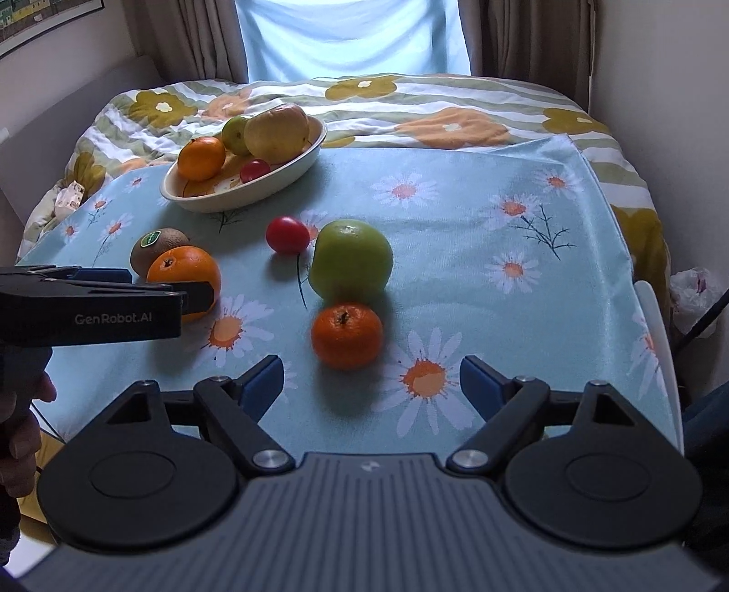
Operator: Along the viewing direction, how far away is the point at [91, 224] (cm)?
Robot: 37.7 centimeters
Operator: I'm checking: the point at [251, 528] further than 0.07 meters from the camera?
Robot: no
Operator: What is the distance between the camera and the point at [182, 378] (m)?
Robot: 0.195 meters
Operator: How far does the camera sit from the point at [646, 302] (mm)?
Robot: 147 millimeters
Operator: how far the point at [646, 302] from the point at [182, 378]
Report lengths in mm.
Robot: 293 millimeters
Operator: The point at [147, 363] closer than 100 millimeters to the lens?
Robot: no
